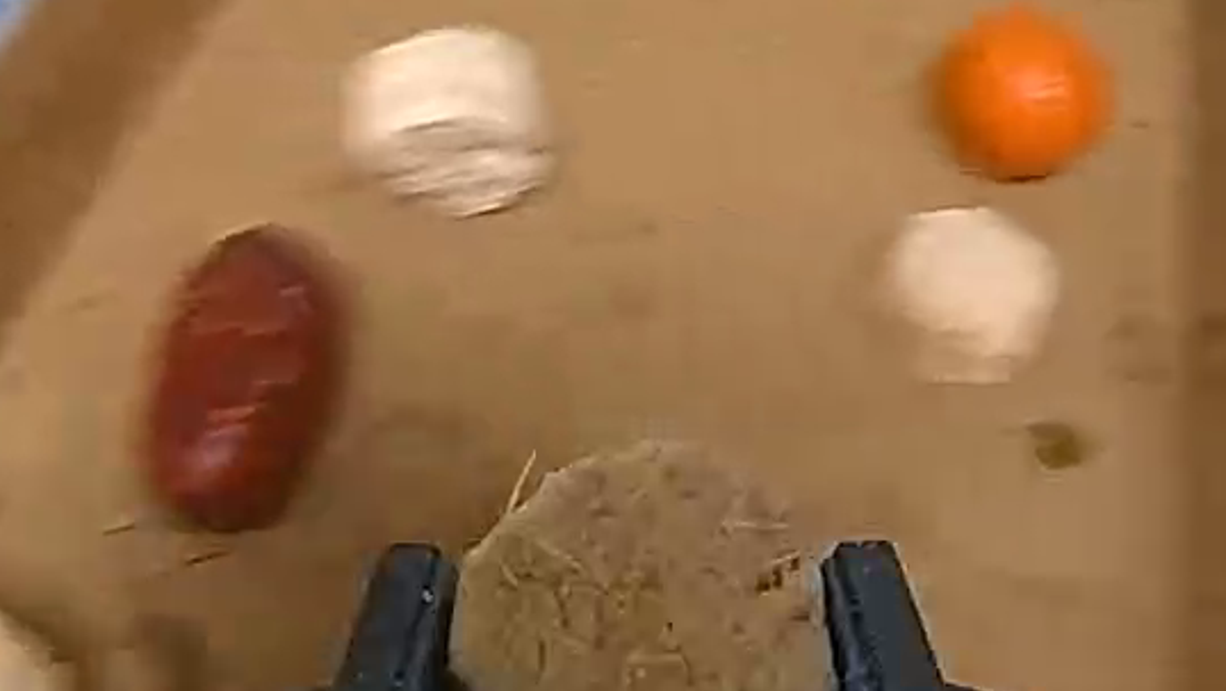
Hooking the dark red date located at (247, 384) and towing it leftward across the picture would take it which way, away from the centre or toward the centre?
Away from the centre.
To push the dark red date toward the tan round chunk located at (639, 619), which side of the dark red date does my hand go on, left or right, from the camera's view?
Left.
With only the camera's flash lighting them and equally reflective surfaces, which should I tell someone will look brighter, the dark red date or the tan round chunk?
The tan round chunk.
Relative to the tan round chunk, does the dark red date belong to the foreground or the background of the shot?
The background.
